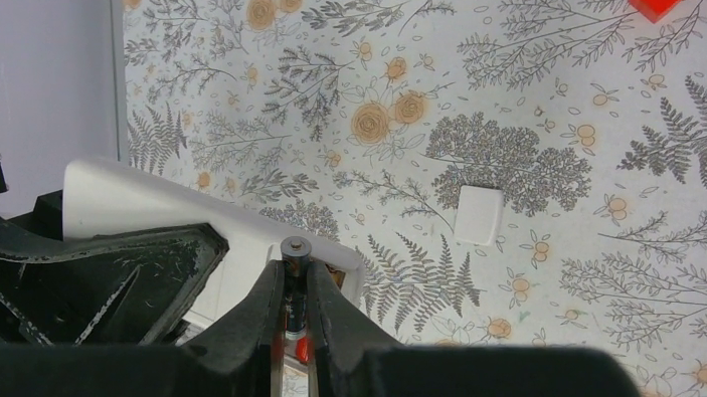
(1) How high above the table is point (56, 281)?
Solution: Measured up from the table, point (56, 281) is at 30.7cm.
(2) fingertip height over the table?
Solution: The tool tip's height over the table is 28.0cm.
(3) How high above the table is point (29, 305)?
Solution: Relative to the table, the height of point (29, 305) is 31.7cm.
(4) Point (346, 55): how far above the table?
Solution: Point (346, 55) is 0.0cm above the table.
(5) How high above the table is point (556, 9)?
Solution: Point (556, 9) is 0.0cm above the table.
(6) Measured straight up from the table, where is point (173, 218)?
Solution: Measured up from the table, point (173, 218) is at 28.7cm.
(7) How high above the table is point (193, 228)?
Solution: Measured up from the table, point (193, 228) is at 29.0cm.
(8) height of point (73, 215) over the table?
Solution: Point (73, 215) is 29.9cm above the table.
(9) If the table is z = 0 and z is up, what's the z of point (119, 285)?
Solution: Point (119, 285) is 30.0cm above the table.
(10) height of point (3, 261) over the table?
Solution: Measured up from the table, point (3, 261) is at 31.9cm.
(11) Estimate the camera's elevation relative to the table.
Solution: The camera is 40.1cm above the table.
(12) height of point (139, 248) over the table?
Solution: Relative to the table, the height of point (139, 248) is 29.8cm.
